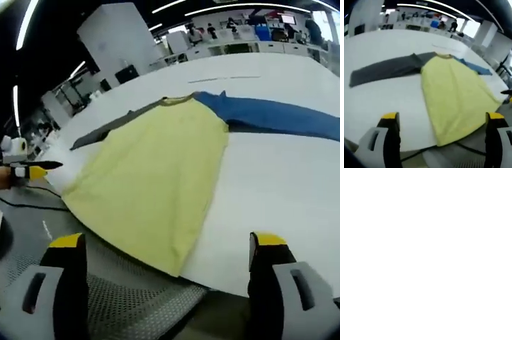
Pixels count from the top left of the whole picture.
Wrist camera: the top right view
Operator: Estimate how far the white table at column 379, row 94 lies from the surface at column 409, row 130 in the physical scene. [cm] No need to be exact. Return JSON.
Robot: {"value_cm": 13}
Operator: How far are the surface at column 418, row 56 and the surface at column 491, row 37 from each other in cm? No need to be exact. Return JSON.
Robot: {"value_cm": 495}
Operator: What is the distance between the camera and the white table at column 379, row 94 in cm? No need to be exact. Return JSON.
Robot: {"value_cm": 18}
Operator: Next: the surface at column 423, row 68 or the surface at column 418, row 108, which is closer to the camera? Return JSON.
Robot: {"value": "surface at column 418, row 108"}
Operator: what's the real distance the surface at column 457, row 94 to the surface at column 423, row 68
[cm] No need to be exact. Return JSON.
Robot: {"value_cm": 16}
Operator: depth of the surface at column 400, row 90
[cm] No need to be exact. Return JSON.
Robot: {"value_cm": 21}
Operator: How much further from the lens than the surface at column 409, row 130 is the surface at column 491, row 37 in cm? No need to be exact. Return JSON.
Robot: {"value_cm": 234}
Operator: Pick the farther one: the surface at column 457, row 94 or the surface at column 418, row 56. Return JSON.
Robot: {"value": "surface at column 418, row 56"}
